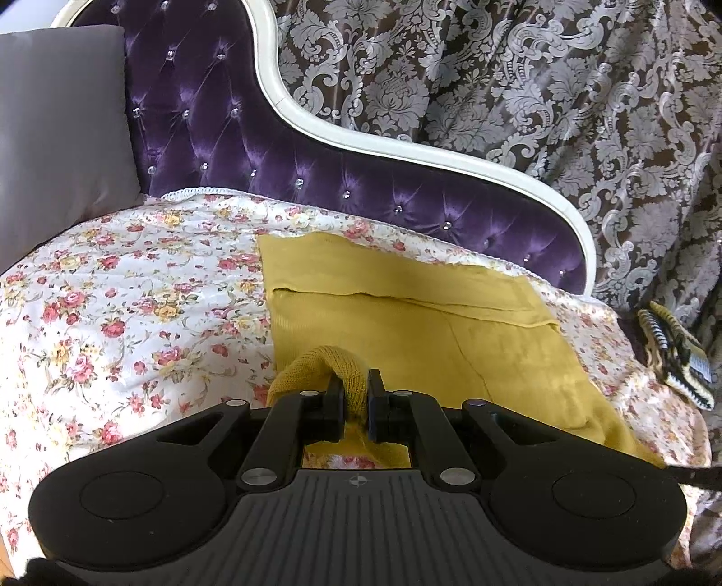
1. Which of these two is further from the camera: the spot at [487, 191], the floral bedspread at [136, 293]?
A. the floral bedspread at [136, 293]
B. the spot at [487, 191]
B.
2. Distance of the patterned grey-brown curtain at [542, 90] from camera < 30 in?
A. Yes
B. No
A.
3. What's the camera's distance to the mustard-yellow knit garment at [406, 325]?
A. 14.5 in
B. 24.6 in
A.
